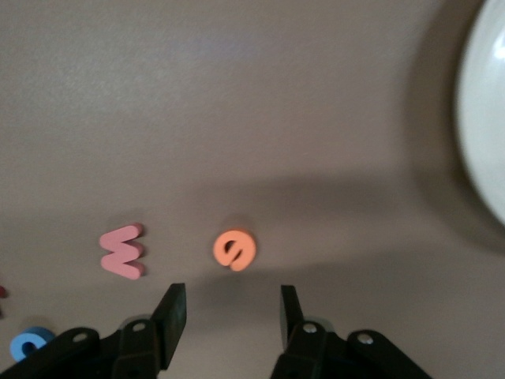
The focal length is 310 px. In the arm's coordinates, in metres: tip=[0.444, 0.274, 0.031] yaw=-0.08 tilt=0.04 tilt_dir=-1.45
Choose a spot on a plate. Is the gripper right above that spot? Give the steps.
Plate: at (481, 88)
Where the gripper would land: (237, 272)
Error right in the picture ≈ 0.142 m
Error up in the picture ≈ 0.114 m
Picture right, in the arm's axes = (cos(yaw), sin(yaw)) = (cos(-0.08), sin(-0.08)) = (0.997, -0.080)
Picture up, in the arm's axes = (-sin(yaw), cos(yaw)) = (0.080, 0.997)
Move = error right * picture right + error up * picture up = 0.142 * (0.997, -0.080) + 0.114 * (0.080, 0.997) = (0.151, 0.102) m
Target = tip + move = (0.444, 0.274) + (0.151, 0.102) = (0.595, 0.376) m
Length of the move = sqrt(0.151^2 + 0.102^2) = 0.182 m
Lined up (within 0.02 m)? 0.182 >= 0.02, so no
